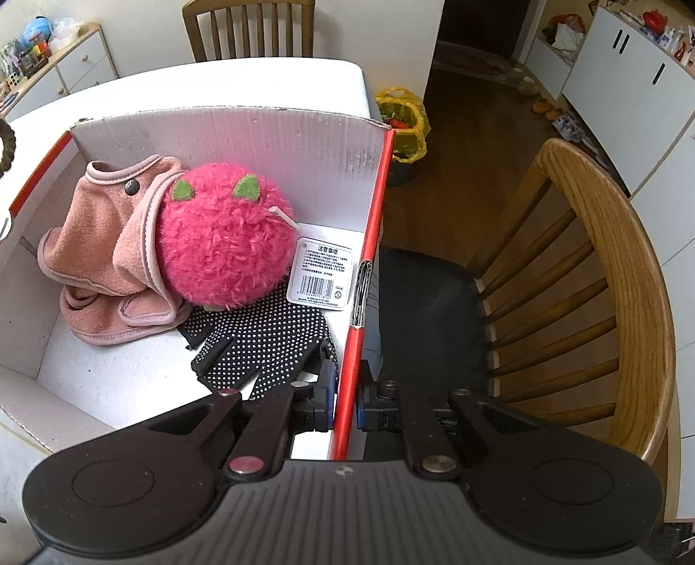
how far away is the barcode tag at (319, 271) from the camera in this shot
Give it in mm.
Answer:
214 millimetres
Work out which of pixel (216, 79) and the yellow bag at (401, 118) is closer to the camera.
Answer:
Pixel (216, 79)
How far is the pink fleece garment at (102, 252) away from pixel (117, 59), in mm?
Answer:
1311 millimetres
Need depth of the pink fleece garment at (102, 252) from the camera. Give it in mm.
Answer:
183 millimetres
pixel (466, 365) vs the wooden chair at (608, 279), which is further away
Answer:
Pixel (466, 365)
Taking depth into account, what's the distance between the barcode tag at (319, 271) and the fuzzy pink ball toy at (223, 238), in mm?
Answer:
72 millimetres
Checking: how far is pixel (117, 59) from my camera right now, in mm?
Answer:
834 millimetres
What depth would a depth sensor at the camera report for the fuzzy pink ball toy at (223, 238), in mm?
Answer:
161 millimetres
